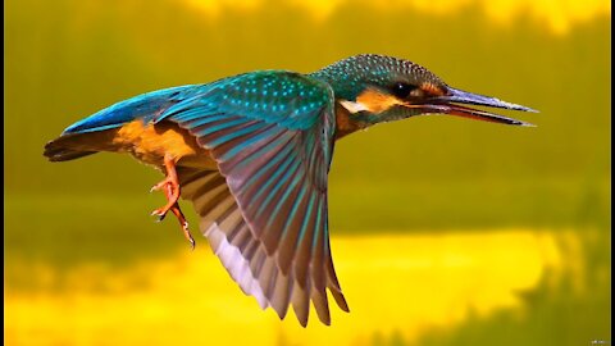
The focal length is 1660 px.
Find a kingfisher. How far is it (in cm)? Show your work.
Pixel: (267, 162)
Edges: (44, 154), (528, 108)
Size in pixels = √((528 - 44)² + (154 - 108)²) = 486 px
Physical size ≈ 16.0 cm
Distance = focal length · physical size / size in pixels = 1660 · 16.0 / 486 = 54.7 cm
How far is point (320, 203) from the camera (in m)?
0.514
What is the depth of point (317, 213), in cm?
51.0
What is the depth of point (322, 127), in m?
0.537
